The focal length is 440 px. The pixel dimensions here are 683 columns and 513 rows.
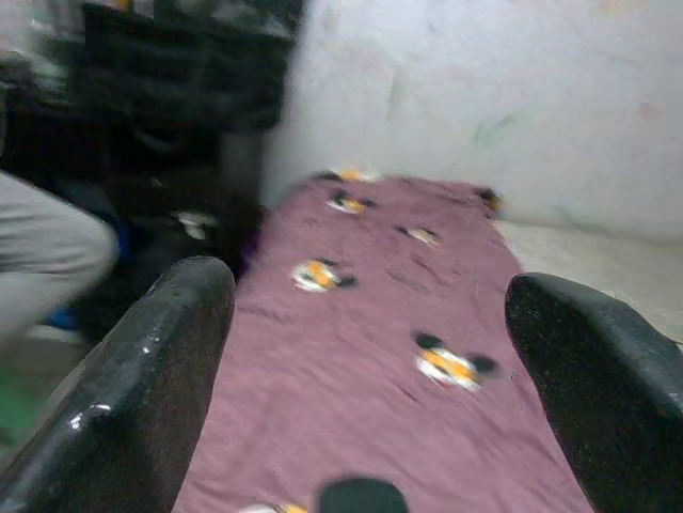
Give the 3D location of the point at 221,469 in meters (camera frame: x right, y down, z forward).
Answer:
(-0.141, 0.237, 0.483)

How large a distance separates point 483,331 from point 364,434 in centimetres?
33.3

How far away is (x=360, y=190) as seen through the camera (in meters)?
1.288

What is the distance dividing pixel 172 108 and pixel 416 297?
2.217 ft

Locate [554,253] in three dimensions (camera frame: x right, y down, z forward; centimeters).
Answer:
(57.4, -0.9, 120.5)

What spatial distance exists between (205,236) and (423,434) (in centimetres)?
78.5

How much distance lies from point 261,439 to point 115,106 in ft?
2.711

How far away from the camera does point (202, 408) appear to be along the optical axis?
0.272 ft

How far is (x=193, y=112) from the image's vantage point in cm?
96.1

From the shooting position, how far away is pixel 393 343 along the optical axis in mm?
725

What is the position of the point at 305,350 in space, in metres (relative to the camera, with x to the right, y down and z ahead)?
(-0.066, 0.147, 0.688)

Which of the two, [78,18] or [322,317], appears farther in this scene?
[78,18]

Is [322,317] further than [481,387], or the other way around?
[322,317]

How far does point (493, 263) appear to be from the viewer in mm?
1032

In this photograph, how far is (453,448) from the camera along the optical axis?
0.536 m

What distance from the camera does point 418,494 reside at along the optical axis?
0.477 m

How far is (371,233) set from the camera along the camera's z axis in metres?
1.085

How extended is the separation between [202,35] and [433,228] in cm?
71.4

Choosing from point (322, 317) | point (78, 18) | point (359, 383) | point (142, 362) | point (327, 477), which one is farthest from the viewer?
point (78, 18)

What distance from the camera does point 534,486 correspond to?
49.6 centimetres

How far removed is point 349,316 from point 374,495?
34.6 cm

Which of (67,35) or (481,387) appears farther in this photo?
(67,35)

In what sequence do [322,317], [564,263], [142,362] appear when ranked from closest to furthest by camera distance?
[142,362] → [322,317] → [564,263]
